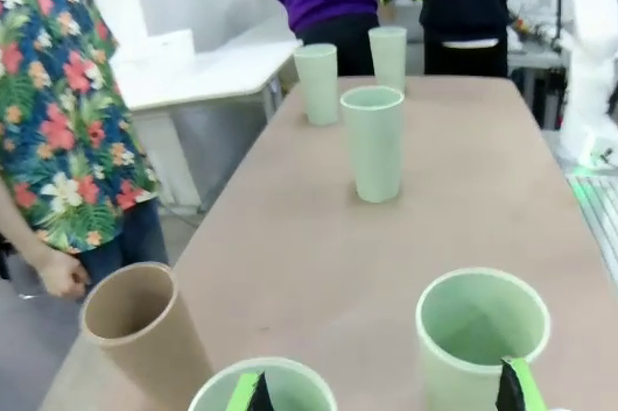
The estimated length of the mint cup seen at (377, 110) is 175 mm.
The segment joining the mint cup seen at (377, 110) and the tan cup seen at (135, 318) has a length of 384 mm.
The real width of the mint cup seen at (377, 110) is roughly 73 mm.
